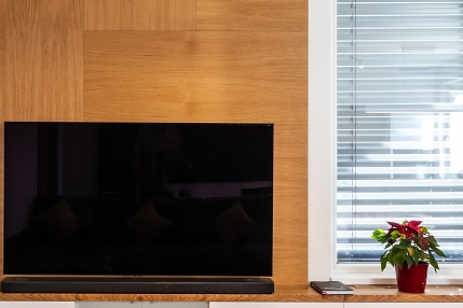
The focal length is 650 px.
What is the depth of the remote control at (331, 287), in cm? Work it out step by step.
Opposite edges: (311, 287), (352, 287)
Real size across the view ≈ 23.0 cm
Size in the image = 352 − 311 = 41 px
Distance = focal length × real size ÷ size in the image = 650 × 23.0 ÷ 41 = 364.6 cm
